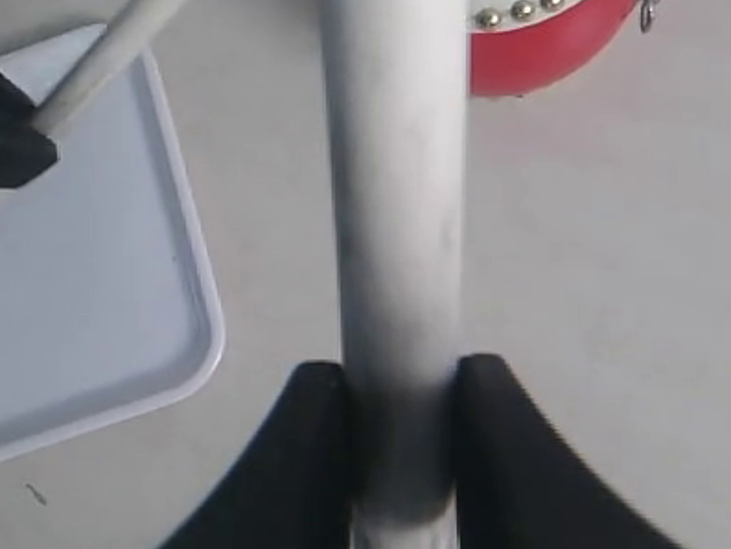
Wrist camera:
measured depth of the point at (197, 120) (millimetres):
456
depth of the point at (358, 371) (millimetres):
106
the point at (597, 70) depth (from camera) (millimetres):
425
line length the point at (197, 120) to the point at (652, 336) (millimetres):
242
